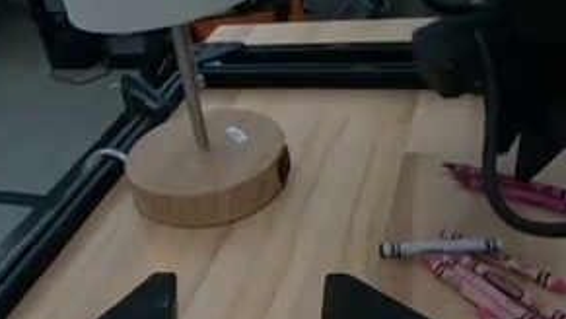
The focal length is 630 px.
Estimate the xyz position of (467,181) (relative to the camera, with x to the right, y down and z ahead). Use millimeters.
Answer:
(141, 18, 513)

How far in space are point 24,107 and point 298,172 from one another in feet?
8.26

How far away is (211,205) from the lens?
0.49 metres

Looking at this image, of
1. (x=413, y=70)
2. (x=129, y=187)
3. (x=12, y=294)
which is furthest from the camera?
(x=413, y=70)

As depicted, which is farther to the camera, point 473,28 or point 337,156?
point 337,156

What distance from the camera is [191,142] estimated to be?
55.0 cm

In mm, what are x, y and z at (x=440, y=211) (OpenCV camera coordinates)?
(115, 39, 486)

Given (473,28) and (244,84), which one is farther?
(244,84)

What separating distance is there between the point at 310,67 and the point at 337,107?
0.07m

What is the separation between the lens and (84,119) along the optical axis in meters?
2.56

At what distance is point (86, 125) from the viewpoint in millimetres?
2523

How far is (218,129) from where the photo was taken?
565 millimetres

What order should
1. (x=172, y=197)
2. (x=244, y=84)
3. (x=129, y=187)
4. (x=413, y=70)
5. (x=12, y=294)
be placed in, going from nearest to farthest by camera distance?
(x=12, y=294), (x=172, y=197), (x=129, y=187), (x=413, y=70), (x=244, y=84)

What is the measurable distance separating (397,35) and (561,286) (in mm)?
412

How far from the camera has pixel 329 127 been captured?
61.0 centimetres

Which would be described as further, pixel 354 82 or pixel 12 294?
pixel 354 82

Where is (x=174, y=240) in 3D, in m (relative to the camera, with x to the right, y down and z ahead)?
(-0.087, 0.064, 0.490)

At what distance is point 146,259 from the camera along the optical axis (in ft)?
1.55

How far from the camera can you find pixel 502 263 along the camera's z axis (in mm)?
427

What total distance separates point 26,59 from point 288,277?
319.3cm

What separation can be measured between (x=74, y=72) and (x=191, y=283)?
109.46 inches

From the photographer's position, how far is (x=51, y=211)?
51.3cm

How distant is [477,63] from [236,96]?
33.4 cm
